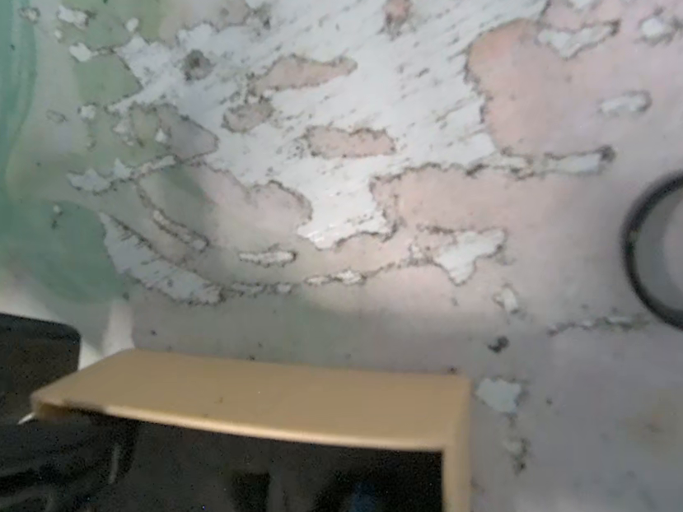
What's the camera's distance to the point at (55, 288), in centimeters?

Approximately 13.3 cm.

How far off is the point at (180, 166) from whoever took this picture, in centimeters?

Approximately 11.6 cm.

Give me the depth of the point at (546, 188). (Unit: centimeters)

Approximately 9.3 cm.

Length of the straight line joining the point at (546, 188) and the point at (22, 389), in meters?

Approximately 0.109 m.

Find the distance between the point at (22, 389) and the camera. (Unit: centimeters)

Approximately 11.6 cm.

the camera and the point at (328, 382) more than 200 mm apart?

Nope.

